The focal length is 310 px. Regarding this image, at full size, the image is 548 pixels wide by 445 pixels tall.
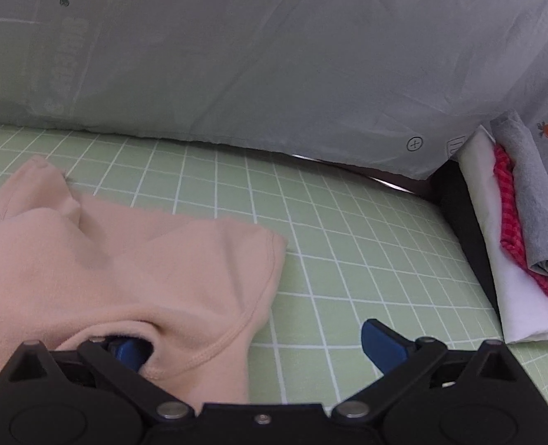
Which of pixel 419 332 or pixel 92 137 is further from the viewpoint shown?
pixel 92 137

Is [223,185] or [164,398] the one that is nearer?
[164,398]

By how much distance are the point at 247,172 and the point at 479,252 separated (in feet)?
1.19

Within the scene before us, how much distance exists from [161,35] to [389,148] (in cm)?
32.9

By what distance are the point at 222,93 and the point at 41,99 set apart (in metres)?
0.22

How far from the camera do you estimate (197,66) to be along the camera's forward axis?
0.923ft

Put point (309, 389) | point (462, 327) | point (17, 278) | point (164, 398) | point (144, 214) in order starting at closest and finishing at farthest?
point (164, 398), point (17, 278), point (309, 389), point (144, 214), point (462, 327)

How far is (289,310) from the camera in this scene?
0.736 feet

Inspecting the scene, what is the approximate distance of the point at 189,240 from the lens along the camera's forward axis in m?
0.19

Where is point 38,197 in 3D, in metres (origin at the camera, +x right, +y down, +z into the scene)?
(-0.177, -0.023, 0.183)

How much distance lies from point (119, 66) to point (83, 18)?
7.0cm

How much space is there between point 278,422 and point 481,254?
0.46 metres

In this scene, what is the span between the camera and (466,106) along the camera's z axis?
372mm

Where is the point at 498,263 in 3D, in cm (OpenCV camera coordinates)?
(30.8, 4.9, 33.6)

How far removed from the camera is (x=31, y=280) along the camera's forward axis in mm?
121

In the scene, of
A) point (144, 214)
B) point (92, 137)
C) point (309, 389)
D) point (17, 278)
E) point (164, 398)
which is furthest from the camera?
point (92, 137)

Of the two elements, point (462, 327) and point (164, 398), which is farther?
point (462, 327)

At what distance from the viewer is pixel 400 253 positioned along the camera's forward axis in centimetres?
35.3

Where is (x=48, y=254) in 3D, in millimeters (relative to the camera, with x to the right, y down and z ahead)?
(-123, 15, 135)

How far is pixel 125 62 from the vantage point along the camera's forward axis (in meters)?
0.26

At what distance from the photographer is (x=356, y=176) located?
1.636 feet

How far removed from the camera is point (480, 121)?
1.308 ft

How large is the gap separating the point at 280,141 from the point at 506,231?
0.33 metres
